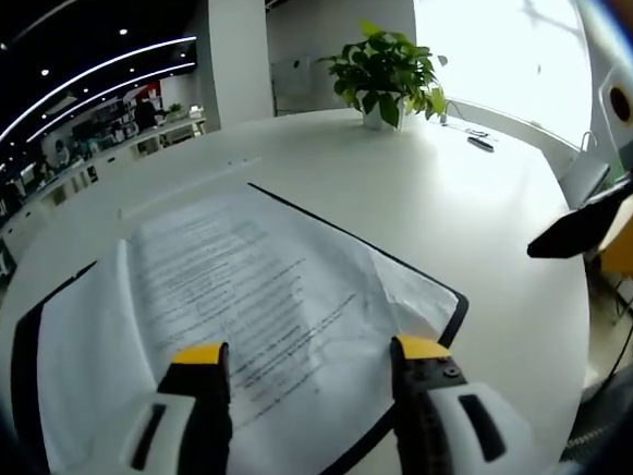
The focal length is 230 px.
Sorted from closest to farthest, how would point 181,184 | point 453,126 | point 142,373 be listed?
1. point 142,373
2. point 181,184
3. point 453,126

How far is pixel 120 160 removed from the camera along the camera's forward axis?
1.432 m

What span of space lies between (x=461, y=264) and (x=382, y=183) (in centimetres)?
17.2

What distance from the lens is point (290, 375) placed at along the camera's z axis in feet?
0.350

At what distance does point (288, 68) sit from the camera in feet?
8.653

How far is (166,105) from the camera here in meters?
4.550

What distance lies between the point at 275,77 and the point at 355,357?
3.823m

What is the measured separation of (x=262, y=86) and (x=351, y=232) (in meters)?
2.951

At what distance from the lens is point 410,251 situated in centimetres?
19.7

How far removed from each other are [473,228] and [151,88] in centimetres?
705.9

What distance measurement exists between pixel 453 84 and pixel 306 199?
2.166 metres

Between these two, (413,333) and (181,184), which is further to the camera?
(181,184)

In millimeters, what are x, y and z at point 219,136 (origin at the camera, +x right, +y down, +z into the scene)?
(-343, -360, 710)

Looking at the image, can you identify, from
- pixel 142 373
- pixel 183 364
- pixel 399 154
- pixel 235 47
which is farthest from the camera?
pixel 235 47

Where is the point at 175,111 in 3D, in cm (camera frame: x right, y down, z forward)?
(-288.3, -261.4, 356.5)

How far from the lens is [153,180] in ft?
1.369

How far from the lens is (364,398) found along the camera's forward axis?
9.5 cm

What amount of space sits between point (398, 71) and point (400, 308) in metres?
0.570

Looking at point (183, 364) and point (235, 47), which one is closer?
point (183, 364)

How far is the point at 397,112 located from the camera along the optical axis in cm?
52.1

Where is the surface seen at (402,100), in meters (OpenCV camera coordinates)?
(0.254, -0.397, 0.550)

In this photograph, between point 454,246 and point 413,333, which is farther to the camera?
point 454,246

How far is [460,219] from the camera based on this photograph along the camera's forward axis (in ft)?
0.773
